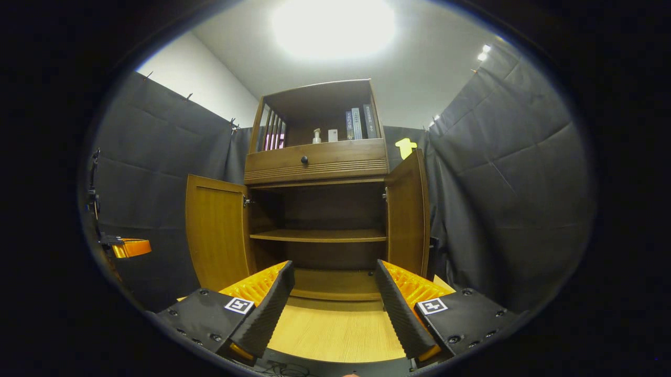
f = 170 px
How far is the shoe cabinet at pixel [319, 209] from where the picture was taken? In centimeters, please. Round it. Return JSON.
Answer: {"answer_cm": 94}
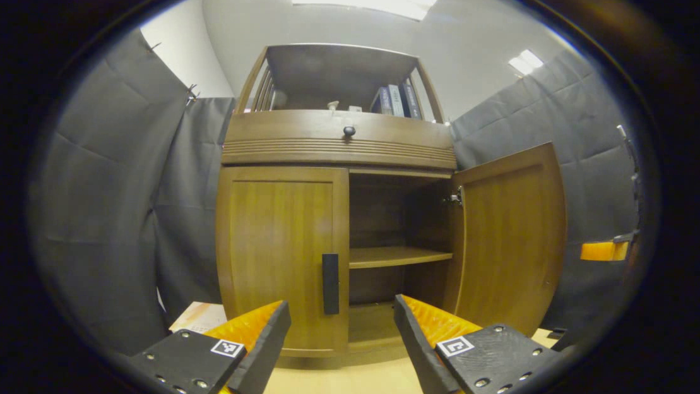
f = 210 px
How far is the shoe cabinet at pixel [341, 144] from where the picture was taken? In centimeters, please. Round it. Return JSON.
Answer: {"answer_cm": 44}
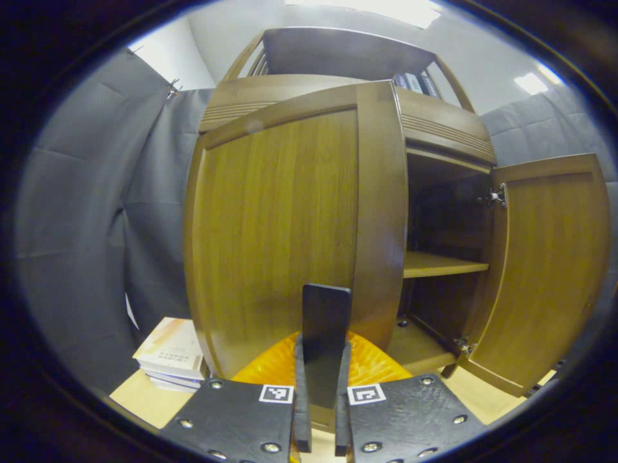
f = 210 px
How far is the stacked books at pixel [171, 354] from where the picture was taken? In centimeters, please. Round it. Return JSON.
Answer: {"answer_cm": 33}
